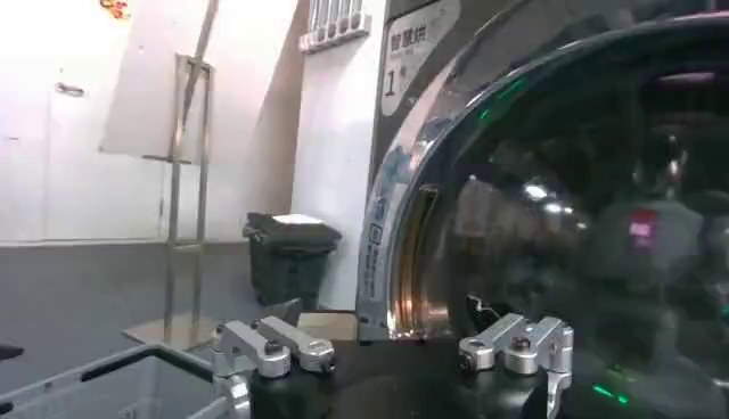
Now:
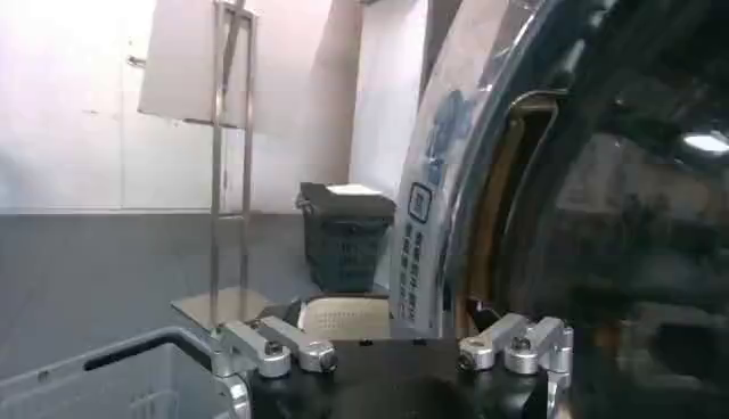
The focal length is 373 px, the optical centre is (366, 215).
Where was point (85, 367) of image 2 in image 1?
[82, 378]
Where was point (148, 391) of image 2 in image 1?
[131, 400]
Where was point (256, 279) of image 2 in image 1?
[207, 305]
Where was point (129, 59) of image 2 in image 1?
[58, 86]
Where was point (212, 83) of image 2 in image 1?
[172, 124]
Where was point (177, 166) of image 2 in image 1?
[109, 196]
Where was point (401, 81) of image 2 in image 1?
[340, 124]
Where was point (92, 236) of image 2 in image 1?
[14, 270]
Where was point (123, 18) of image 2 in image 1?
[54, 45]
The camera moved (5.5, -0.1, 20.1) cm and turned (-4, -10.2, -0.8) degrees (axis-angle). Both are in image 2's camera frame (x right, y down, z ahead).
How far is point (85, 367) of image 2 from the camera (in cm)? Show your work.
Same point in image 1: (82, 378)
Lens distortion: small
With the camera's turn undone = (82, 378) rotated by (4, 10.2, 0.8) degrees = (179, 330)
Parallax in x = 179 - 85 = 94 px
Pixels from centre = 179 - 366 = -187 px
Depth = (focal length * move right - pixels from centre * move ahead) / parallax = (373 * 5.5 - (-187) * 20.1) / 94 = (2051.5 - (-3758.7)) / 94 = 5810.2 / 94 = 61.8 cm
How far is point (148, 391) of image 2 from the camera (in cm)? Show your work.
Same point in image 1: (131, 400)
Lens distortion: small
With the camera's turn undone = (131, 400) rotated by (4, 10.2, 0.8) degrees = (218, 352)
Parallax in x = 218 - 148 = 70 px
Pixels from centre = 218 - 366 = -148 px
Depth = (focal length * move right - pixels from centre * move ahead) / parallax = (373 * 5.5 - (-148) * 20.1) / 70 = (2051.5 - (-2974.8)) / 70 = 5026.3 / 70 = 71.8 cm
